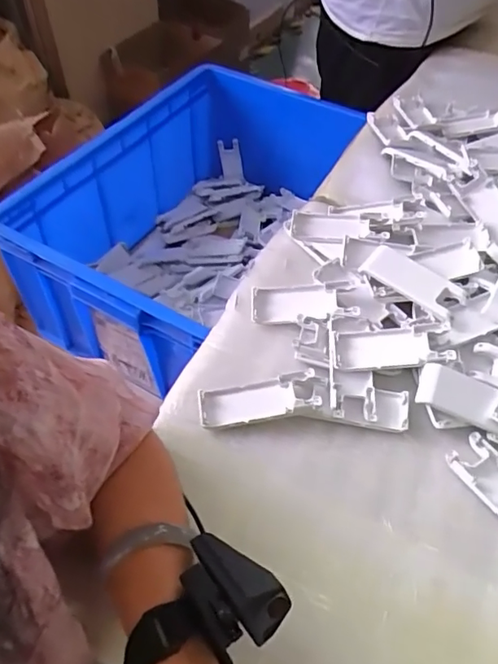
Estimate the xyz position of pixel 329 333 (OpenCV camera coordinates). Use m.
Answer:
(0.075, 0.001, 0.494)

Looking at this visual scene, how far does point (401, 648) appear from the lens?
14.24 inches

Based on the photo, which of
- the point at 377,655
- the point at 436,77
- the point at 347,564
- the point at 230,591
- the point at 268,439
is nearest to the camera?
the point at 230,591

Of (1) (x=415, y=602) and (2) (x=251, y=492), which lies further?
(2) (x=251, y=492)

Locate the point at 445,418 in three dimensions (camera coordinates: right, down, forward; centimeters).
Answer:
(16.9, 7.5, 45.9)

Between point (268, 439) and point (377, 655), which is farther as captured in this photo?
point (268, 439)

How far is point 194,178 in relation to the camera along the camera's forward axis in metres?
1.05

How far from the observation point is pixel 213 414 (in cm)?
46.5

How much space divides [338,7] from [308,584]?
0.87m

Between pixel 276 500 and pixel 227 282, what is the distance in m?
0.46

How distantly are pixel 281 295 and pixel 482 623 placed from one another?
317mm

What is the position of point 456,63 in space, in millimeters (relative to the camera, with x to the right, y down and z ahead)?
(323, -417, 826)

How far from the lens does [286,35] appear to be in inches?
84.46

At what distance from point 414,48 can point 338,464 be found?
70.9cm

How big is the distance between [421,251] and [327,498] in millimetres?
266

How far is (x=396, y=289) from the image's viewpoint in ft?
1.69

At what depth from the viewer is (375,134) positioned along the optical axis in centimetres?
71.1

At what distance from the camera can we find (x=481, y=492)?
16.80 inches

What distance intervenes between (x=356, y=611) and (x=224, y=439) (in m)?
0.16

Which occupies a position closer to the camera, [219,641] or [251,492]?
[219,641]

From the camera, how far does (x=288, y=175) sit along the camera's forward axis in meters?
0.98

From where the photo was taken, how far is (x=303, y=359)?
1.631 feet

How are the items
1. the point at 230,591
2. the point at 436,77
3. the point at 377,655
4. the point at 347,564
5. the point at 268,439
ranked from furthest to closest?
the point at 436,77, the point at 268,439, the point at 347,564, the point at 377,655, the point at 230,591
